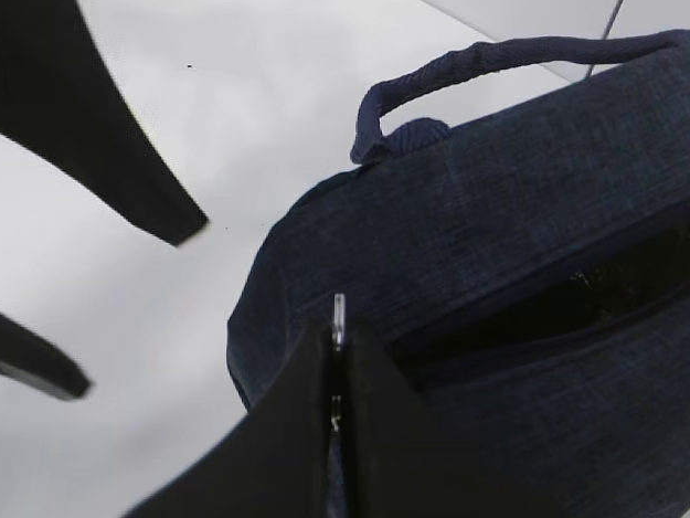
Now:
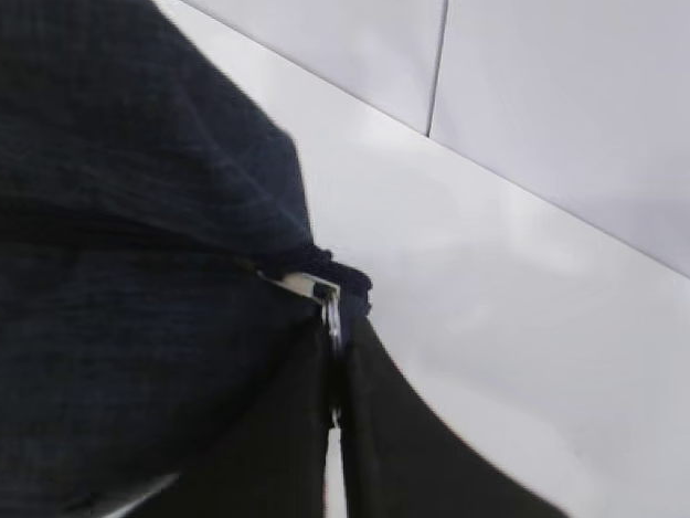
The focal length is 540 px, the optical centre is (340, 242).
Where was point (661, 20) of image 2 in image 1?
out of view
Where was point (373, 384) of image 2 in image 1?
on the gripper
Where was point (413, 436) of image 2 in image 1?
on the gripper
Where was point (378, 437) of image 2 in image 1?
on the gripper
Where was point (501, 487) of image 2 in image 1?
on the gripper
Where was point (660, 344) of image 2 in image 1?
out of view
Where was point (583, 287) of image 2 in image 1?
out of view
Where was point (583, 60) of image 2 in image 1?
out of view
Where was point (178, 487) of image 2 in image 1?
on the gripper
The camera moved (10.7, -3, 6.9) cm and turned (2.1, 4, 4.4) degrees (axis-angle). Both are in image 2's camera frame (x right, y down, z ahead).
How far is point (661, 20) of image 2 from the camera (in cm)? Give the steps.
In image 1: out of view, so can't triangulate
Estimated depth ≈ 27.3 cm
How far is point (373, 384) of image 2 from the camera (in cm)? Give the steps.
In image 1: it moves with the camera, so can't triangulate
Estimated depth ≈ 9.0 cm
